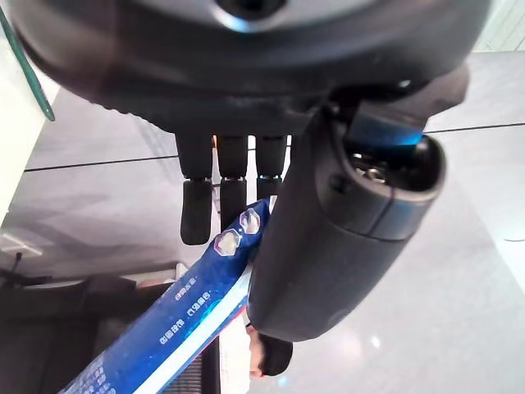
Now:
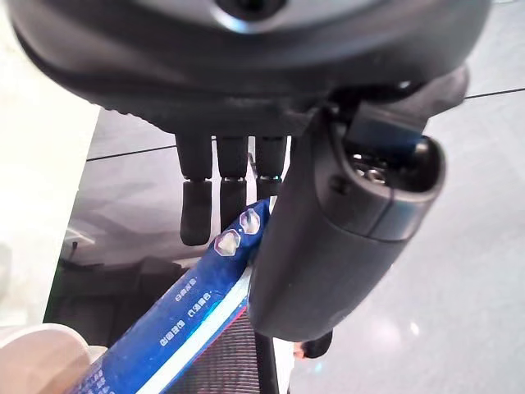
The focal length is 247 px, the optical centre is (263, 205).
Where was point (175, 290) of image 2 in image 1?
on the gripper
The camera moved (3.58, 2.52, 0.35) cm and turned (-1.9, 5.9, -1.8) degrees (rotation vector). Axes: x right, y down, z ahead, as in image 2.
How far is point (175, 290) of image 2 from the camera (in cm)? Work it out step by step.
Match in image 1: it moves with the camera, so can't triangulate
Depth ≈ 6.2 cm
